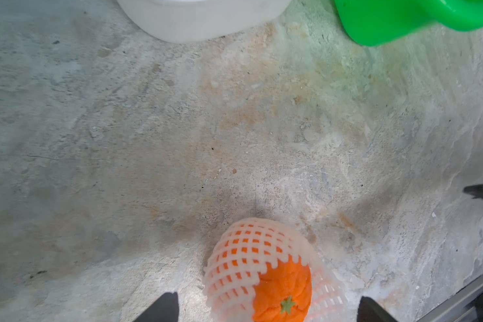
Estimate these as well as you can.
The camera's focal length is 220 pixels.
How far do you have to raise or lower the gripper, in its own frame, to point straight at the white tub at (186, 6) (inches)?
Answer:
up by 4.4 in
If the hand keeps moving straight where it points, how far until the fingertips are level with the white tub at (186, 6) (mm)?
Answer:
78 mm
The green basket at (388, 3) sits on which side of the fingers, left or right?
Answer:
right
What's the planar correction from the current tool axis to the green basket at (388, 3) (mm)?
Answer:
right by 90 mm and up by 122 mm
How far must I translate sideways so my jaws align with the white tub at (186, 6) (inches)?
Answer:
left by 1.7 in
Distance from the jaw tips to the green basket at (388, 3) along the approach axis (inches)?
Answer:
5.5 in
